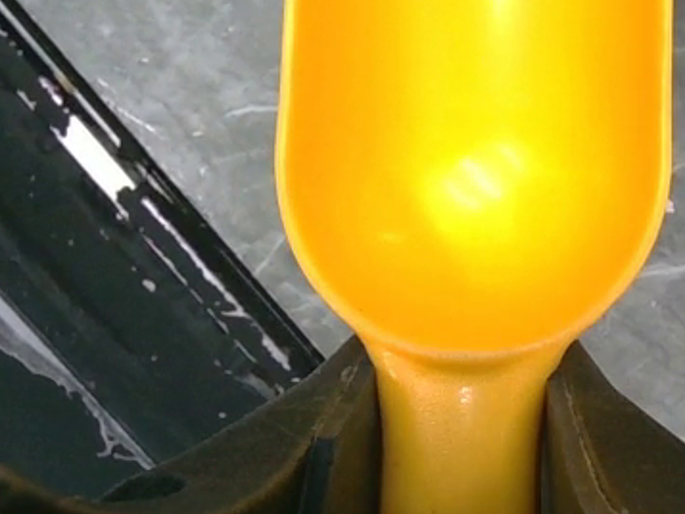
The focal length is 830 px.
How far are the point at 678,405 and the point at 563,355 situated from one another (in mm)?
218

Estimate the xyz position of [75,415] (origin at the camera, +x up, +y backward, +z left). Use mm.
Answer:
(-56, -319, 92)

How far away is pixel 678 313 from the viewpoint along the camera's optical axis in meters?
0.301

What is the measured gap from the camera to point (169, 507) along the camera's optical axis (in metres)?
0.070

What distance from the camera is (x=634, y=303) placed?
0.988ft

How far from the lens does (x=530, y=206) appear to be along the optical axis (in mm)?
121

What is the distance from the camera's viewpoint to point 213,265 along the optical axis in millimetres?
313

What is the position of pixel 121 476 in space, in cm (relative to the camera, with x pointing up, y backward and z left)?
(-7.8, -32.0, 7.7)

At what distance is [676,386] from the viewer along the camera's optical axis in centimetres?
30.5

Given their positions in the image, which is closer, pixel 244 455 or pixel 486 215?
pixel 244 455

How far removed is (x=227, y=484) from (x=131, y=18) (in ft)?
0.832

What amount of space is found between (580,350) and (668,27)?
5.1 cm

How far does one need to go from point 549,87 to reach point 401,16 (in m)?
0.025

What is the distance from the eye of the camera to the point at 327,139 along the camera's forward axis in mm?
126

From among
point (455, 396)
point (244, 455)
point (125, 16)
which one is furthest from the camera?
point (125, 16)

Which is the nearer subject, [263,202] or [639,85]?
[639,85]

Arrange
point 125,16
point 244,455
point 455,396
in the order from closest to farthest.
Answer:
point 244,455 → point 455,396 → point 125,16

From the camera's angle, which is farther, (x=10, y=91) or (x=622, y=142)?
(x=10, y=91)

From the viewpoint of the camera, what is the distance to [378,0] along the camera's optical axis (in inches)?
5.01

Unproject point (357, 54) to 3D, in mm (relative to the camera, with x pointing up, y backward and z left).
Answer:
(31, -127, -3)

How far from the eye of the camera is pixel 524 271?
11.7 centimetres

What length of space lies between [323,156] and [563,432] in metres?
0.055

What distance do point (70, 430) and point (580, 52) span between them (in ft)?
0.835
